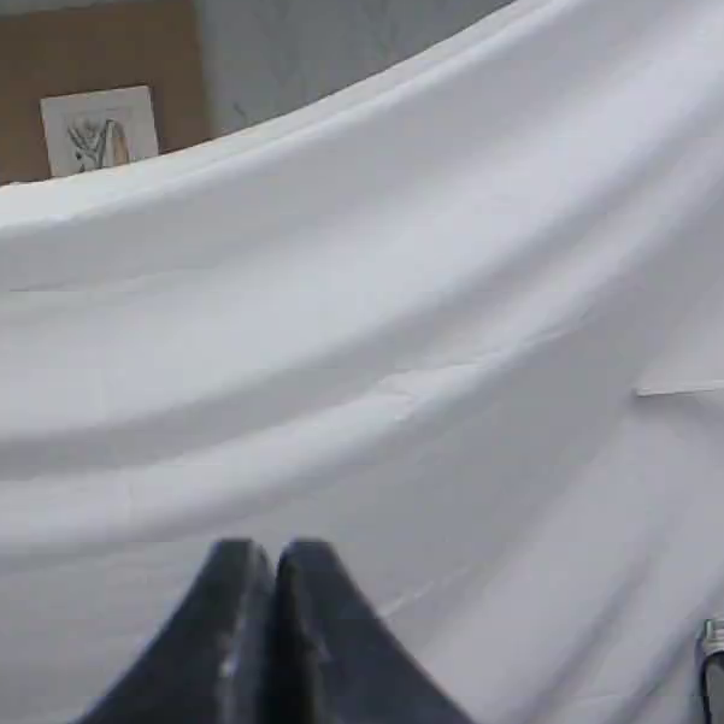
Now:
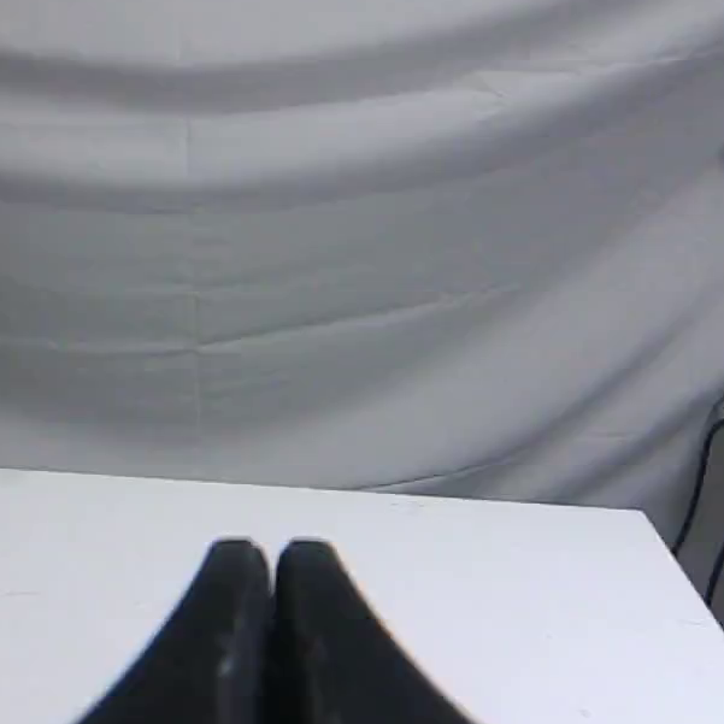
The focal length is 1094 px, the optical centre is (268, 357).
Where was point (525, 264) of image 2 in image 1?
[477, 541]
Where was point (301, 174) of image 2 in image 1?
[244, 500]
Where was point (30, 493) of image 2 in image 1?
out of view
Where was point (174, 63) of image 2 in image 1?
[105, 424]
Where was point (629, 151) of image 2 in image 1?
[543, 417]
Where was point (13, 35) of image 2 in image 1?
out of view
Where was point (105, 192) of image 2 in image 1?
[59, 556]
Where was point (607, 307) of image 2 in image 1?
[566, 566]
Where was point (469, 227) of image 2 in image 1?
[414, 517]
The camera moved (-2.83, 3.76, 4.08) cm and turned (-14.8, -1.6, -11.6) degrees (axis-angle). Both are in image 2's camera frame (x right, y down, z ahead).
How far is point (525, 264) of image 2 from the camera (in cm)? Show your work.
Match in image 1: (477, 541)
Lens distortion: small
Corrected for the turn = (477, 541) rotated by (14.8, 1.6, 11.6) degrees = (493, 300)
Shift in y = 300 - 264 = 36 px
Pixels from centre = 300 - 357 = -57 px
Depth = (focal length * move down - pixels from centre * move ahead) / shift = (1094 * 3.76 - (-57) * 4.08) / 36 = (4113.44 - (-232.56)) / 36 = 4346 / 36 = 120.7 cm
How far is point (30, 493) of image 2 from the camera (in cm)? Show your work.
Match in image 1: out of view, so can't triangulate
Depth: about 71.1 cm
